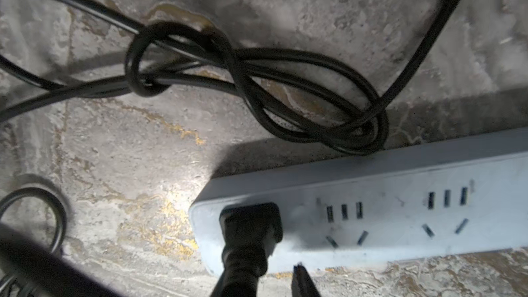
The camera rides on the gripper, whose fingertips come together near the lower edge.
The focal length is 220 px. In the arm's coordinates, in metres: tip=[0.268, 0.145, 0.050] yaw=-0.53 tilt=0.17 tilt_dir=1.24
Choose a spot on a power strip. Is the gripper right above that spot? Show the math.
Power strip: at (441, 213)
Spot straight below the gripper: (269, 250)
Offset right in the image: about 0.077 m
Offset up in the image: about 0.023 m
Image right, in the arm's axes = (cos(yaw), sin(yaw)) = (cos(-0.53), sin(-0.53)) = (0.863, -0.506)
Image up, in the arm's axes = (-sin(yaw), cos(yaw)) = (0.506, 0.863)
Move = offset right * image right + offset up * image up = 0.077 * (0.863, -0.506) + 0.023 * (0.506, 0.863) = (0.078, -0.019) m
Target = tip + move = (0.268, 0.145) + (0.078, -0.019) = (0.346, 0.126) m
Length of the move = sqrt(0.078^2 + (-0.019)^2) = 0.080 m
Lined up (within 0.02 m)? 0.080 >= 0.02, so no
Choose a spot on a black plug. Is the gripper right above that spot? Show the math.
Black plug: at (251, 230)
Spot straight below the gripper: (269, 250)
Offset right in the image: about -0.008 m
Offset up in the image: about 0.020 m
Image right, in the arm's axes = (cos(yaw), sin(yaw)) = (cos(-0.53), sin(-0.53)) = (0.863, -0.506)
Image up, in the arm's axes = (-sin(yaw), cos(yaw)) = (0.506, 0.863)
Move = offset right * image right + offset up * image up = -0.008 * (0.863, -0.506) + 0.020 * (0.506, 0.863) = (0.003, 0.021) m
Target = tip + move = (0.268, 0.145) + (0.003, 0.021) = (0.271, 0.166) m
Length of the move = sqrt(0.003^2 + 0.021^2) = 0.021 m
Lined up (within 0.02 m)? 0.021 >= 0.02, so no
